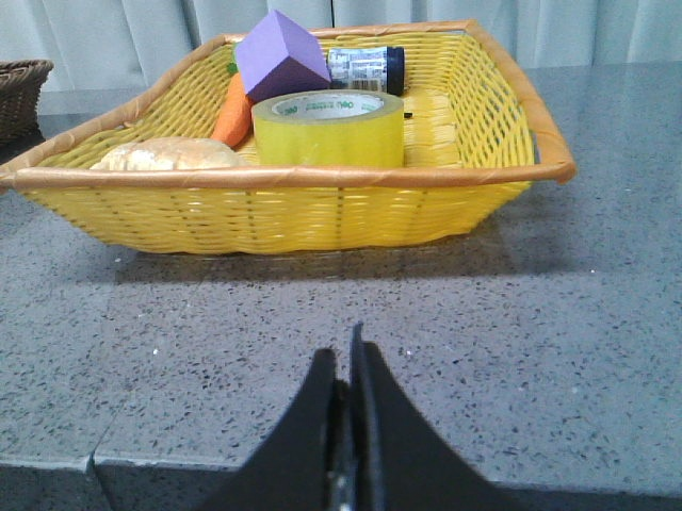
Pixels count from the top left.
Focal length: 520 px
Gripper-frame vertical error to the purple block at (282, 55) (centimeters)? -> up: 6.3
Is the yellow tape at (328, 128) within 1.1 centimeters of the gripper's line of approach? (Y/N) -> N
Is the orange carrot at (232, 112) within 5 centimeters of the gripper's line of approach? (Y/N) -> N
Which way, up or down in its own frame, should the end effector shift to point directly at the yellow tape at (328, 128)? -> up
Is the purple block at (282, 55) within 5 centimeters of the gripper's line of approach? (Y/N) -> N
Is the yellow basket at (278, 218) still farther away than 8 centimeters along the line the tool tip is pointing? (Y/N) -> Y
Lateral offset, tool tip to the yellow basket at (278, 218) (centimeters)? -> left: 3.6
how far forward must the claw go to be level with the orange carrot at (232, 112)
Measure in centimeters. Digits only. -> 38.3
